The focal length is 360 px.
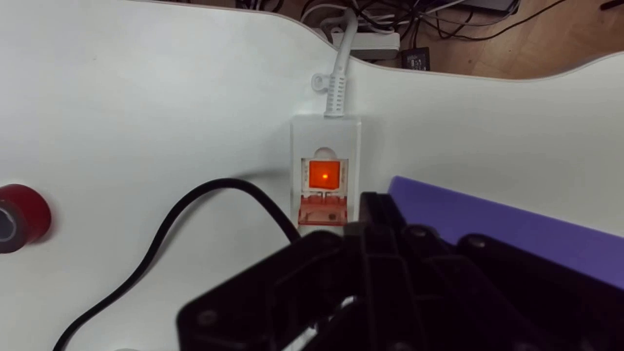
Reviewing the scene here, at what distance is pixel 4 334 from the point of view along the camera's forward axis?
1.117 ft

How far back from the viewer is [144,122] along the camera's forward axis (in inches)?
11.08

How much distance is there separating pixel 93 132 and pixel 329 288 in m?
0.253

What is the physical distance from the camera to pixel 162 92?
27.5 centimetres

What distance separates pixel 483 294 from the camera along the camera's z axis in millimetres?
89

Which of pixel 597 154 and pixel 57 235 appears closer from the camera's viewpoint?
pixel 597 154

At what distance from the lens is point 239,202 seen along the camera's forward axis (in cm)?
29.9

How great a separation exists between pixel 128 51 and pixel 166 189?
4.32 inches

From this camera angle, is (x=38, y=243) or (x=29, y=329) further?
(x=29, y=329)

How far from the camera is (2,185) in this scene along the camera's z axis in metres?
0.298

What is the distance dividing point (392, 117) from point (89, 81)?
234 mm

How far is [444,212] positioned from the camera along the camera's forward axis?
0.971 ft

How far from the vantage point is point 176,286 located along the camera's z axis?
0.321m

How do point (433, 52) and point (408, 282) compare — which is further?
point (433, 52)

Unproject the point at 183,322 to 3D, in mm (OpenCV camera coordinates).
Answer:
(-30, 33, 81)

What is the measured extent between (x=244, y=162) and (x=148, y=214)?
9.5 cm

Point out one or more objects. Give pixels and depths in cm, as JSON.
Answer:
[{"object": "purple mat", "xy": [531, 233], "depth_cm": 29.9}]

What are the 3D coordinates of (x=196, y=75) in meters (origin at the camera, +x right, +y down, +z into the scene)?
(-0.089, -0.077, 0.271)
